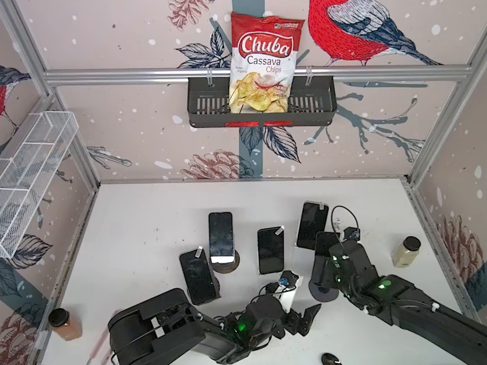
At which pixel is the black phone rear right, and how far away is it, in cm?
(309, 229), 97.6 cm
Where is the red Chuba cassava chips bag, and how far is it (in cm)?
(264, 49), 84.4 cm
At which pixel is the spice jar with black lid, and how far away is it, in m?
(406, 251), 0.937 m
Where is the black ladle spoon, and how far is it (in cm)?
(330, 362), 81.0 cm
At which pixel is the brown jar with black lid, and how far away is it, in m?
(59, 318), 0.803 m
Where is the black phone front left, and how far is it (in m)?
(199, 279), 0.901 m
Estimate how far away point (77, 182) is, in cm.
118.6
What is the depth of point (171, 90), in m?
1.010
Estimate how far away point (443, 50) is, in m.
0.916
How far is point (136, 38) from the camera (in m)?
0.909
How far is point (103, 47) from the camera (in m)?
0.918
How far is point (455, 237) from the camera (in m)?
1.047
